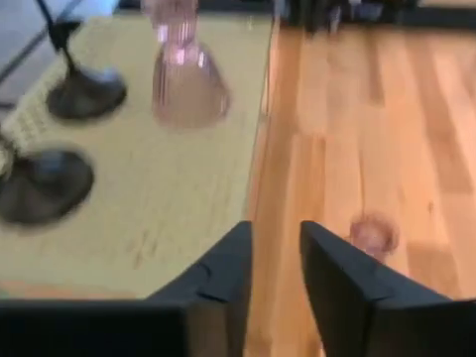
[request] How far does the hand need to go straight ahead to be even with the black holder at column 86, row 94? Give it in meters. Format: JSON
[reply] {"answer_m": 0.193}
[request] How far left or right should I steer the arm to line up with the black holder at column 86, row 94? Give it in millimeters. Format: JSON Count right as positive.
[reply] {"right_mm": -154}
